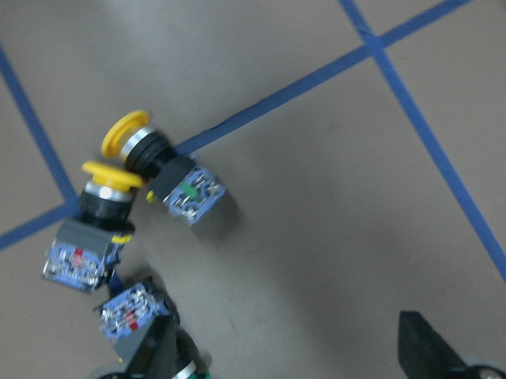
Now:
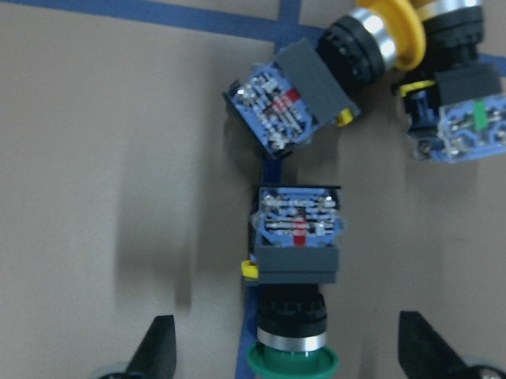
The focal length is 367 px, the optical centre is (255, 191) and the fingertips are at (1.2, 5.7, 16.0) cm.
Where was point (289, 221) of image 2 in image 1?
[121, 319]
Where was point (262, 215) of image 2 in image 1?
[103, 327]
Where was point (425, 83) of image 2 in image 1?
[150, 192]
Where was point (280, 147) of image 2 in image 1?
[91, 282]
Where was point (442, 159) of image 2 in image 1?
[192, 222]
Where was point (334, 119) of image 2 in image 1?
[113, 245]
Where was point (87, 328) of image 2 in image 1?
out of view
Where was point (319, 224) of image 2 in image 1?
[137, 310]
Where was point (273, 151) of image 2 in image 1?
[89, 287]
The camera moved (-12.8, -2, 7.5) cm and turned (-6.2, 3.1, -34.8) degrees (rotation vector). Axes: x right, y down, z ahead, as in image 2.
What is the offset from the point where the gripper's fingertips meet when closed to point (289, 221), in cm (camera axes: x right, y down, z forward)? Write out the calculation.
In image 1: (121, 319)
Lens distortion: small
Without the rotation = (121, 319) rotated by (6.2, -3.1, 34.8) degrees = (64, 176)
Disparity in x = 64 - 289 = -225 px
Pixels from centre = 64 - 255 = -191 px
Depth = (focal length · move right - pixels from centre · move ahead) / disparity = (367 · (-12.8) - (-191) · 7.5) / (-225) = (-4697.6 - (-1432.5)) / (-225) = -3265.1 / (-225) = 14.5 cm
Right of the camera = (x - centre x) · depth / focal length = (289 - 255) · 14.5 / 367 = 1.3 cm
Down from the camera = (y - centre y) · depth / focal length = (221 - 191) · 14.5 / 367 = 1.2 cm
From the fingertips = (right, down, depth) - fingertips = (1.3, 1.2, 14.5) - (1.2, 5.7, 16.0) = (0.1, -4.5, -1.5) cm
Would closing now pinch that exact spot? no
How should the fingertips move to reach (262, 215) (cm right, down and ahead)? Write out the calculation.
In image 1: (103, 327)
Lens distortion: small
Without the rotation = (103, 327) rotated by (6.2, -3.1, 34.8) degrees = (44, 173)
Disparity in x = 44 - 262 = -218 px
Pixels from centre = 44 - 255 = -211 px
Depth = (focal length · move right - pixels from centre · move ahead) / disparity = (367 · (-12.8) - (-211) · 7.5) / (-218) = (-4697.6 - (-1582.5)) / (-218) = -3115.1 / (-218) = 14.3 cm
Right of the camera = (x - centre x) · depth / focal length = (262 - 255) · 14.3 / 367 = 0.3 cm
Down from the camera = (y - centre y) · depth / focal length = (215 - 191) · 14.3 / 367 = 0.9 cm
From the fingertips = (right, down, depth) - fingertips = (0.3, 0.9, 14.3) - (1.2, 5.7, 16.0) = (-0.9, -4.8, -1.7) cm
Would closing now pinch that exact spot? no
